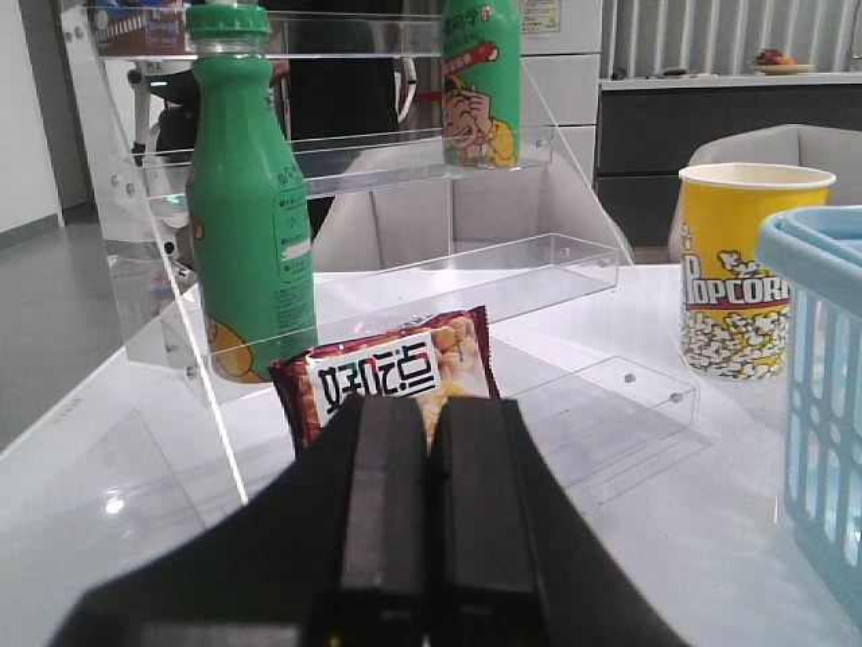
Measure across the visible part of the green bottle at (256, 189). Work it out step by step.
Real size ≈ 6.3 cm
Endpoints: (187, 198), (303, 184)
Size in pixels = √((303 − 187)² + (198 − 184)²) = 117 px
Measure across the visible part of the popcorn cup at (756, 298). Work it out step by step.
Real size ≈ 19.2 cm
Endpoints: (756, 163), (756, 378)
Size in pixels = 378 − 163 = 215 px
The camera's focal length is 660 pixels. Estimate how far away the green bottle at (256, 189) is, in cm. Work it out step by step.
Depth = focal length × real size ÷ size in pixels = 660 × 6.3 ÷ 117 = 35.5 cm
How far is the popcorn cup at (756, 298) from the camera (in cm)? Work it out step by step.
Depth = focal length × real size ÷ size in pixels = 660 × 19.2 ÷ 215 = 58.9 cm
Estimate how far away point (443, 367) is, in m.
0.395
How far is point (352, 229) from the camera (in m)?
1.038
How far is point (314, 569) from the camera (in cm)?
6.9
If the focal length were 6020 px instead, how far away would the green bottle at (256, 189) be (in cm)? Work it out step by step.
Depth = focal length × real size ÷ size in pixels = 6020 × 6.3 ÷ 117 = 324.2 cm
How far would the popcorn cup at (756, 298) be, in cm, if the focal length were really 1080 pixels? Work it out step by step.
Depth = focal length × real size ÷ size in pixels = 1080 × 19.2 ÷ 215 = 96.4 cm
